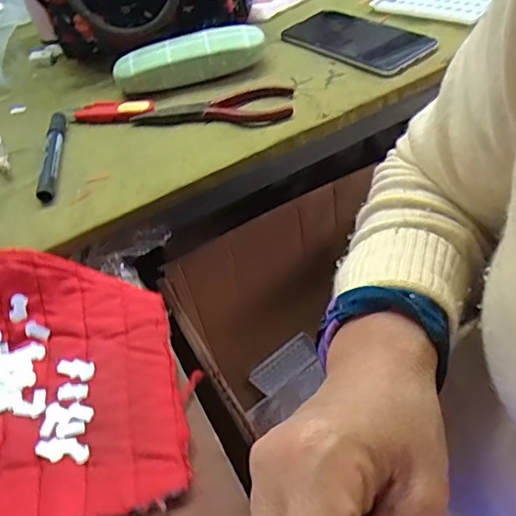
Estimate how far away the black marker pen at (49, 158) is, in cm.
50.5
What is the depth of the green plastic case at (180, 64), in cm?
56.7
